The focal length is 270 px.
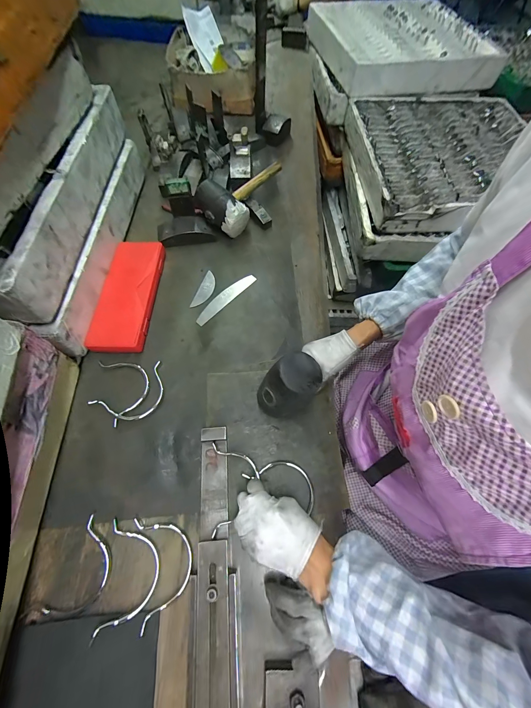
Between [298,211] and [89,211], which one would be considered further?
[298,211]

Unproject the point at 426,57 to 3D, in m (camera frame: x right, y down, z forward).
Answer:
(0.560, -1.033, 0.950)

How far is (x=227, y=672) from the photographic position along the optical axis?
31.8 cm

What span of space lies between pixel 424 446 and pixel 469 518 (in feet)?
0.210

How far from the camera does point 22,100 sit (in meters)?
0.344

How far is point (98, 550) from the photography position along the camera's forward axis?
385 millimetres

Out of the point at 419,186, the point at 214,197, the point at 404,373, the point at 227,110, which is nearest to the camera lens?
the point at 404,373

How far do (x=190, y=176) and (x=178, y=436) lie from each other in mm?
630

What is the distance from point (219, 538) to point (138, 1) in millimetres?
1797

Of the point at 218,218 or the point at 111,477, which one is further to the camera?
the point at 218,218

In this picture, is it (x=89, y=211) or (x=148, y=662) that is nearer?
(x=148, y=662)

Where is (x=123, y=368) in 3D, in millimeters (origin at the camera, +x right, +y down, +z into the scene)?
(-255, 27, 490)

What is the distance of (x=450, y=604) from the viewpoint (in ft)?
0.999

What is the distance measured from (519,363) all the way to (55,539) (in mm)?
579

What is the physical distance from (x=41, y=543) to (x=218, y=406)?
1.011 ft

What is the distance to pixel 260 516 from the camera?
338mm

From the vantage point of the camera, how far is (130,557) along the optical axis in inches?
14.95

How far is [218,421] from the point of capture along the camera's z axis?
0.458 meters

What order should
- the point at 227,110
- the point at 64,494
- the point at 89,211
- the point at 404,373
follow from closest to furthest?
the point at 404,373, the point at 64,494, the point at 89,211, the point at 227,110

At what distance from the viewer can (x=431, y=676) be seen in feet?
0.785

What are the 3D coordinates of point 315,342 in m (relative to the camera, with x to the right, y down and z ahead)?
(0.081, -0.018, 0.444)

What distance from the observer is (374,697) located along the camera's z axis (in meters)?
0.398

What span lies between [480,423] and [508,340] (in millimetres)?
66
